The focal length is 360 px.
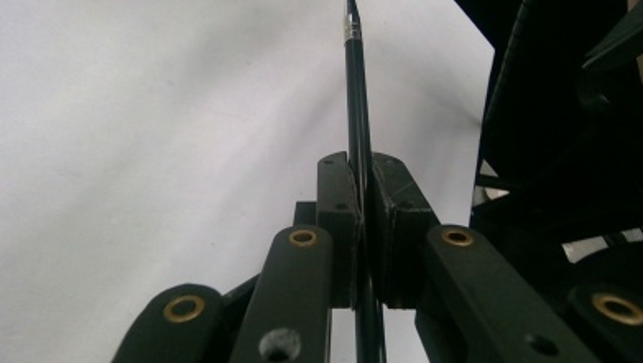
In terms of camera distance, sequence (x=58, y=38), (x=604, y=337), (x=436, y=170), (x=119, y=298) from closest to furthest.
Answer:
(x=604, y=337) → (x=119, y=298) → (x=58, y=38) → (x=436, y=170)

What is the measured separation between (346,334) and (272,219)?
64 mm

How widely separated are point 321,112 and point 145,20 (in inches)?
4.05

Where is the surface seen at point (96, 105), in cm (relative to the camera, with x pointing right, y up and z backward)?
(-8.9, 3.0, -13.9)

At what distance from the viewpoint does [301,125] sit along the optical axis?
0.660ft

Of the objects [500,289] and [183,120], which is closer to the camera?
[500,289]

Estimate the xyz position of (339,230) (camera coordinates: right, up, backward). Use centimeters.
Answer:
(0.4, -1.1, -8.0)

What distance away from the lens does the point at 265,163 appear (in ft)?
0.579

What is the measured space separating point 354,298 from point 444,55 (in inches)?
13.00

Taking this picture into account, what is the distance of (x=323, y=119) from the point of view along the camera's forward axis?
214mm

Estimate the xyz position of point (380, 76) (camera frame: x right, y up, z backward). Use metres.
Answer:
(0.045, 0.080, -0.270)

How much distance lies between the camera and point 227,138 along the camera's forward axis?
0.169 meters

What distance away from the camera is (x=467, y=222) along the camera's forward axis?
0.865 feet

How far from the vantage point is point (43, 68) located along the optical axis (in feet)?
0.435

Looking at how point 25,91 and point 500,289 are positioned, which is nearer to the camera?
point 500,289

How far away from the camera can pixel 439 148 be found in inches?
11.02

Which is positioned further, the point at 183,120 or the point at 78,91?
the point at 183,120

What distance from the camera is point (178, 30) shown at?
0.176 metres

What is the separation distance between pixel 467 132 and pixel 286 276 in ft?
0.973

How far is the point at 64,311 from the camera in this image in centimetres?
11.0

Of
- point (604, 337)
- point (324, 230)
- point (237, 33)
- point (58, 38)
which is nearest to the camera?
point (604, 337)

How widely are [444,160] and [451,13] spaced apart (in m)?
0.226

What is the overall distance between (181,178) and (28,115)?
2.19 inches
